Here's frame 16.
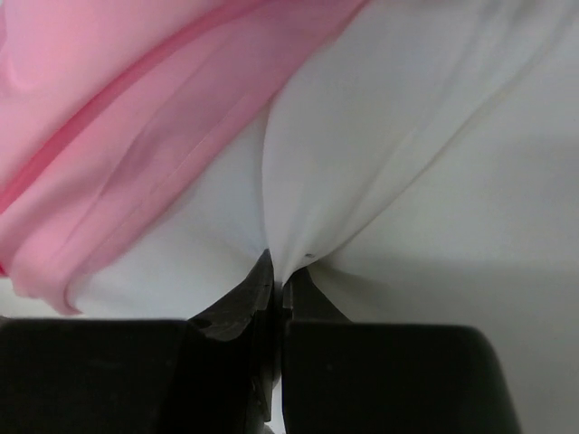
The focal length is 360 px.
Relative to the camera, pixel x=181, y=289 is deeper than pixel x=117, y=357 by 131 millimetres.
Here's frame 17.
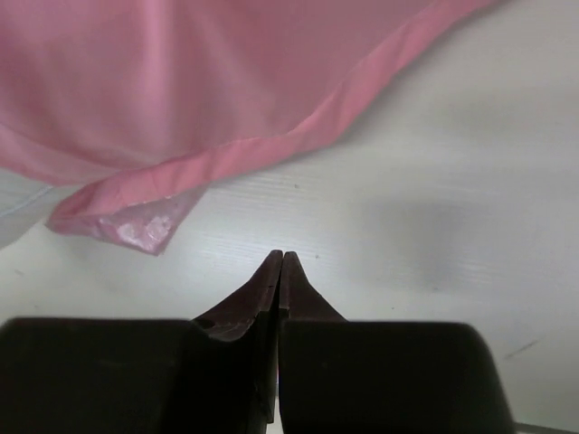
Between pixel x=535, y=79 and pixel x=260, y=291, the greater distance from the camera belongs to pixel x=535, y=79.
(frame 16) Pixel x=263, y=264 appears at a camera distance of 123 millimetres.
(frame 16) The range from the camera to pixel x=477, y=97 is 111 millimetres.
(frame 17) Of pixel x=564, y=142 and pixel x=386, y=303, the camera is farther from pixel x=386, y=303.
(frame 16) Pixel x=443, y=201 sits 122 millimetres from the camera.
